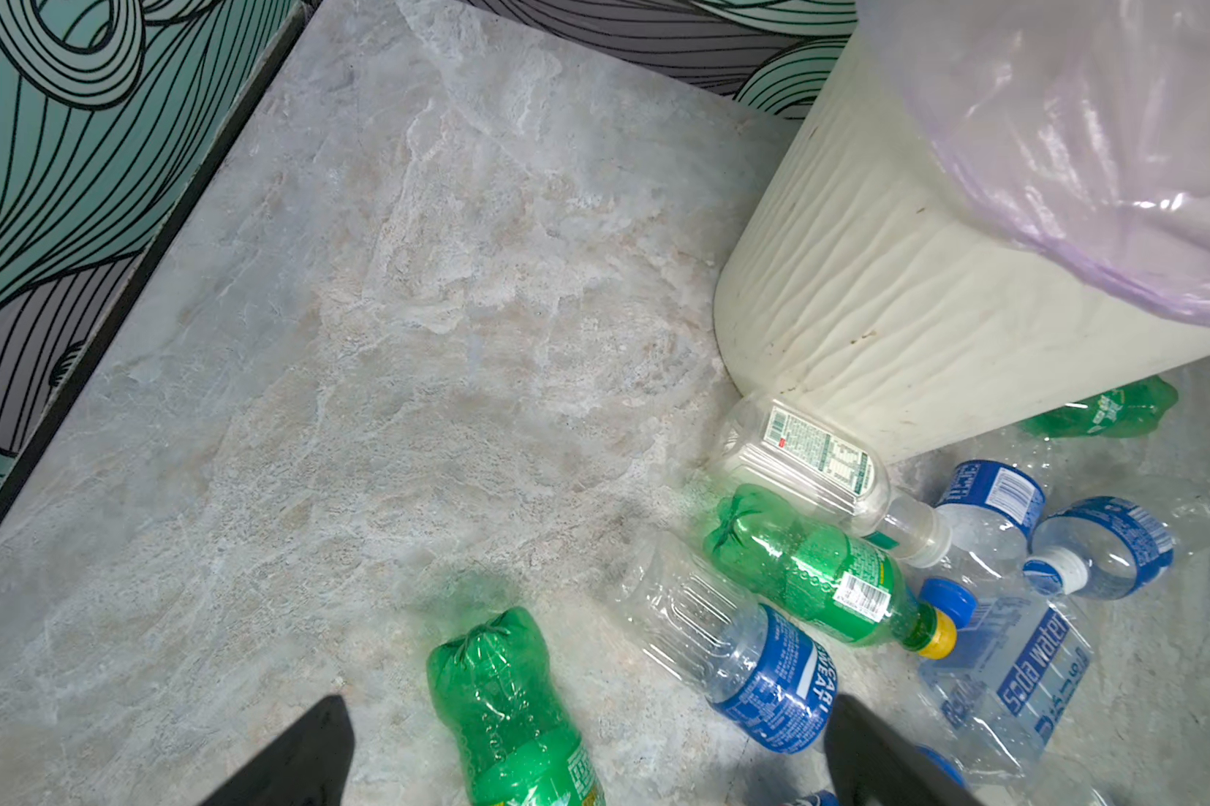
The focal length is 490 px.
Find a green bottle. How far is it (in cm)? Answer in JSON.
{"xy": [533, 783], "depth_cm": 22.5}
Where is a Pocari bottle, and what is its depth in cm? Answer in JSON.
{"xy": [698, 622], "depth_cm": 26.7}
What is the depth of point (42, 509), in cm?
27.2
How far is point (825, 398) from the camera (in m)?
0.327
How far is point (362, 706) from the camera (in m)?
0.271
